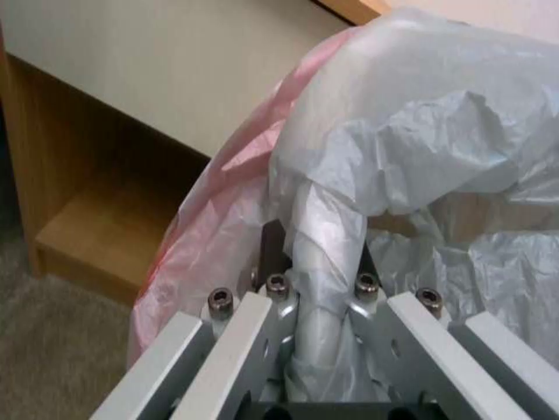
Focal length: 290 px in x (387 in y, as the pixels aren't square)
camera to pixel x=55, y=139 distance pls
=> 37.9 cm or so.
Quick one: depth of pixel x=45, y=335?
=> It's about 39.8 cm away.
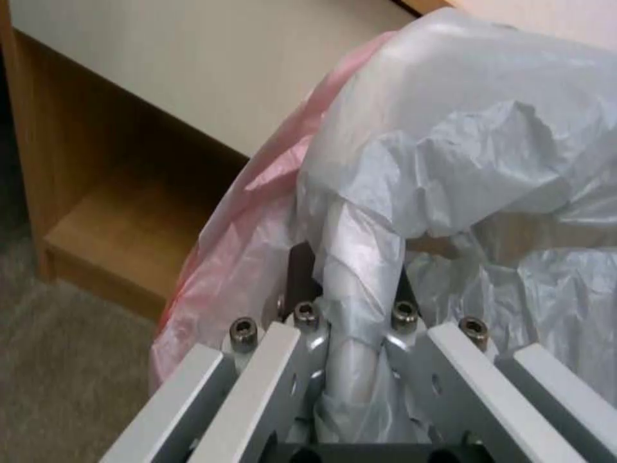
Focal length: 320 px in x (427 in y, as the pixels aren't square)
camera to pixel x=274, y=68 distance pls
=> 26.3 cm or so.
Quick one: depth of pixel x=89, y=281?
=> It's about 44.5 cm away.
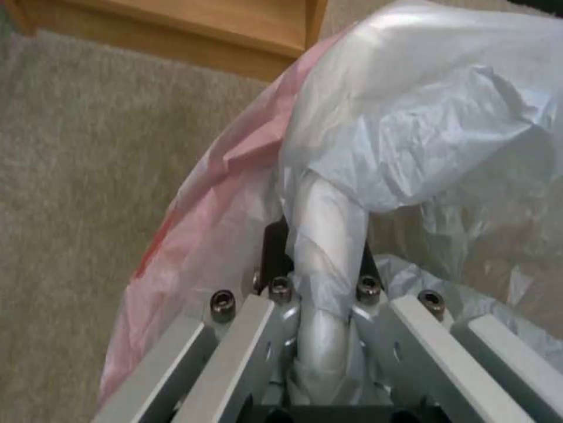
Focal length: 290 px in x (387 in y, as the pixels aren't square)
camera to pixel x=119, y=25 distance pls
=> 37.5 cm or so.
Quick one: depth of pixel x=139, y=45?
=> It's about 39.5 cm away.
